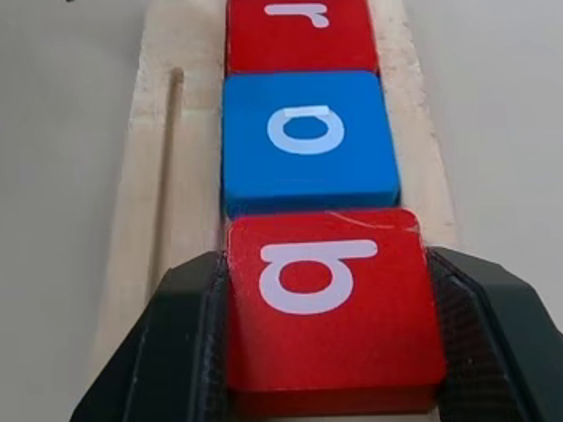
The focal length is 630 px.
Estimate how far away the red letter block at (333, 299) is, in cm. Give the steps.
Real size ≈ 2.9 cm
Edges: (331, 212), (337, 412)
Size in pixels = √((337 - 331)² + (412 - 212)²) = 200 px
Depth = focal length · real size / size in pixels = 630 · 2.9 / 200 = 9.1 cm
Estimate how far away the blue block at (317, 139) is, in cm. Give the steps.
Real size ≈ 3.1 cm
Edges: (223, 146), (391, 135)
Size in pixels = √((391 - 223)² + (146 - 135)²) = 168 px
Depth = focal length · real size / size in pixels = 630 · 3.1 / 168 = 11.6 cm
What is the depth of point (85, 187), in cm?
12.2
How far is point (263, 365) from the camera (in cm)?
8.4
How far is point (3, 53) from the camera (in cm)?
14.5
